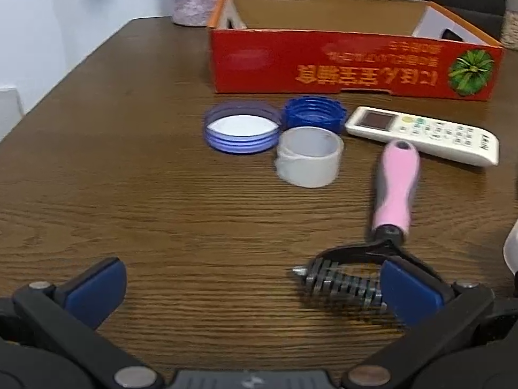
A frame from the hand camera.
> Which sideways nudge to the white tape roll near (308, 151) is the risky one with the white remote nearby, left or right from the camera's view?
right
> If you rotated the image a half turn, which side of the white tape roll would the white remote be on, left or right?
left
